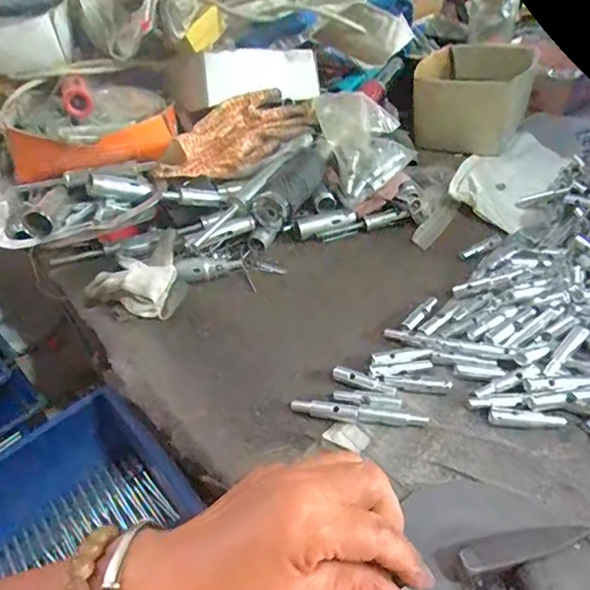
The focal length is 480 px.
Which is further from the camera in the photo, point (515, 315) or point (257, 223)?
point (257, 223)

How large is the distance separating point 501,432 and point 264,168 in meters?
0.376

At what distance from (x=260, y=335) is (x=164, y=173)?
0.230m

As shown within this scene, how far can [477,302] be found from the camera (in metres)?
0.443

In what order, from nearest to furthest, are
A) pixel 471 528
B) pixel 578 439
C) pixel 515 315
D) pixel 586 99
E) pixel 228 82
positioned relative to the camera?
pixel 471 528
pixel 578 439
pixel 515 315
pixel 228 82
pixel 586 99

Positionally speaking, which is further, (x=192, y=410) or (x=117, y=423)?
(x=117, y=423)

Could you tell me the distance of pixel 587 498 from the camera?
30.9 cm

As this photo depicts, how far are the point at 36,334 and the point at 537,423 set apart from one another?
117.9cm

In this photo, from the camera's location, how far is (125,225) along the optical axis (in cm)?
52.2

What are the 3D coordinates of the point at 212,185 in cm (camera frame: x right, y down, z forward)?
(-9.9, -13.2, 57.7)

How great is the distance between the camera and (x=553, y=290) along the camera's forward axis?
41.8 centimetres

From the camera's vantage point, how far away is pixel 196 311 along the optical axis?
1.544 ft

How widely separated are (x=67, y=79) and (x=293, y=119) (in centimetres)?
26.9

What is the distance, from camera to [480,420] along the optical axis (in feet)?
1.166

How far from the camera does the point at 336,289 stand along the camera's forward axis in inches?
19.32

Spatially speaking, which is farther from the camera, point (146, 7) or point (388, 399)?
point (146, 7)

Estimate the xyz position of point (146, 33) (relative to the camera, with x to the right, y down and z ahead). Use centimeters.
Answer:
(-17.8, -31.5, 57.9)

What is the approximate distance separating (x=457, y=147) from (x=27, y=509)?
0.744 meters

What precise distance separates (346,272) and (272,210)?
106 mm

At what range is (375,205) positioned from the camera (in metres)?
0.559

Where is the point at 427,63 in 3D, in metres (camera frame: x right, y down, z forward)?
(0.192, -0.335, 0.698)

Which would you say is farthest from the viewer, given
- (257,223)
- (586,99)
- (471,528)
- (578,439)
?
(586,99)

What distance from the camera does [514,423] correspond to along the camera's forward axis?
348 mm
